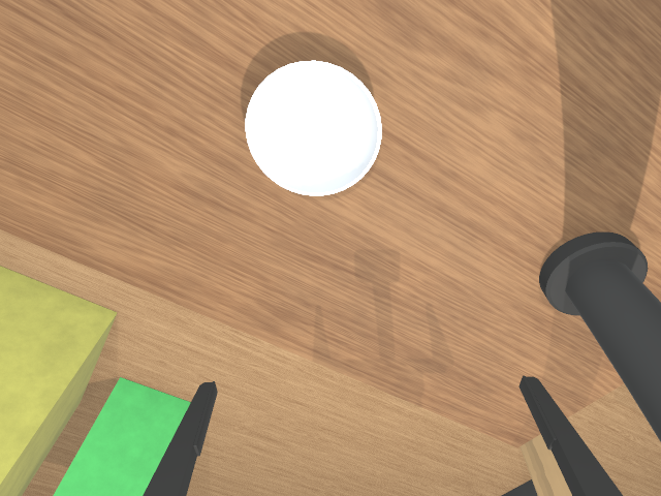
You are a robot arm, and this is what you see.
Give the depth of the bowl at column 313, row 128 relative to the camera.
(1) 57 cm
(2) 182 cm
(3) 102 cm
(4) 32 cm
(4) 32 cm
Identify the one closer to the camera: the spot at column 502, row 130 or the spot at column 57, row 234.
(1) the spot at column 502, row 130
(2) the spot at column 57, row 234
(1) the spot at column 502, row 130
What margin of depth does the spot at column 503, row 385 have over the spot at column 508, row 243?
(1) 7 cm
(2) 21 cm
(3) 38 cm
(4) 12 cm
(4) 12 cm
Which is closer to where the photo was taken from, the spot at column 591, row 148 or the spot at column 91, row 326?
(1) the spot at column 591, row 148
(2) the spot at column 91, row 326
(1) the spot at column 591, row 148
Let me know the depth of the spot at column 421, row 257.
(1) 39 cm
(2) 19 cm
(1) 39 cm
